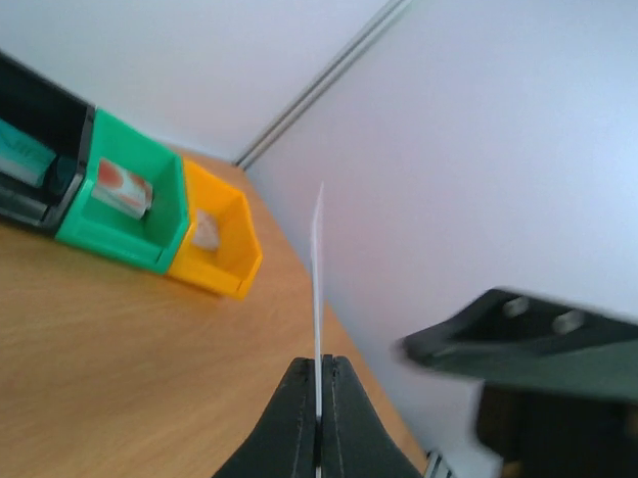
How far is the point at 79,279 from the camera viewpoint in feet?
1.33

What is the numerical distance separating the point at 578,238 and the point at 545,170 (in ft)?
0.40

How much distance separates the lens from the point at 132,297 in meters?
0.44

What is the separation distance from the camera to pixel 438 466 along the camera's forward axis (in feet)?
2.34

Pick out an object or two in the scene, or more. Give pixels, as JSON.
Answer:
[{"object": "card", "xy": [319, 271]}]

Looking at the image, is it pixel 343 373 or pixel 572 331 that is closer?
pixel 343 373

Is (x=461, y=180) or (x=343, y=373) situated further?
(x=461, y=180)

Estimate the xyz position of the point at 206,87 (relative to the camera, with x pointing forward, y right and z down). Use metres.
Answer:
(0.686, -0.195, -0.262)

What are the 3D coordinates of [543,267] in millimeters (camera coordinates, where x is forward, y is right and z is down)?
(659, 371, 46)

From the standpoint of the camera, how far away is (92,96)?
0.57m

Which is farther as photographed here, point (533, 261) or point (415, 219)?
point (415, 219)

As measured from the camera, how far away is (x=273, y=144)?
0.91 meters

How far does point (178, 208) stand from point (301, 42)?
0.43m

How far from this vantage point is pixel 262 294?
64.2 cm

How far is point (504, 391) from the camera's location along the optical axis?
0.17 metres

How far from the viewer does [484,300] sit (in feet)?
0.53

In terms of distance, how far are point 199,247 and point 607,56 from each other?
70.1 cm

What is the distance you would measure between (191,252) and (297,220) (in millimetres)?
333
